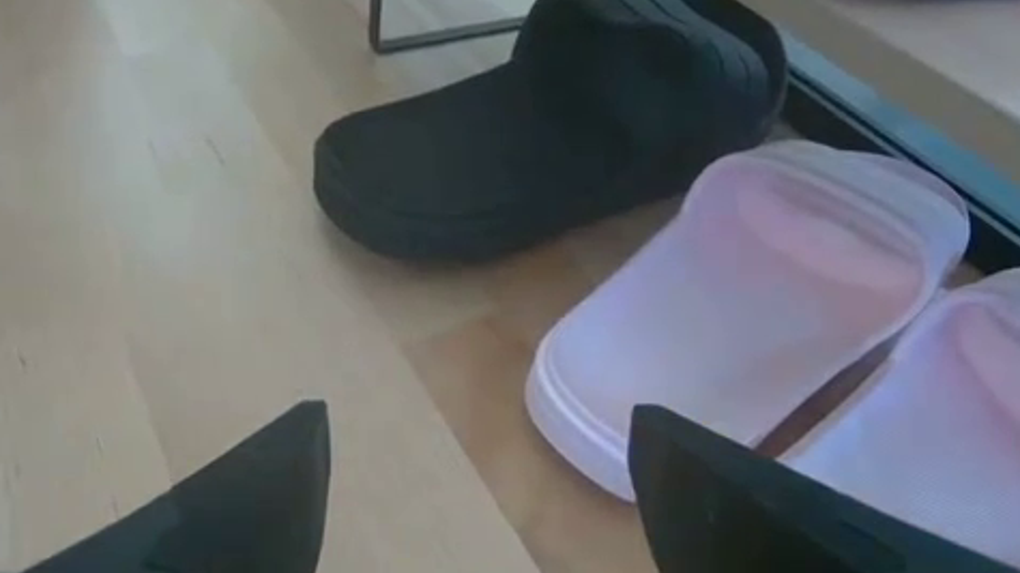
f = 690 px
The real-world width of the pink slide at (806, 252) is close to 3.5 inches.
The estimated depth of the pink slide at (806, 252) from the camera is 11.8 inches.
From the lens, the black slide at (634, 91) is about 13.4 inches away.
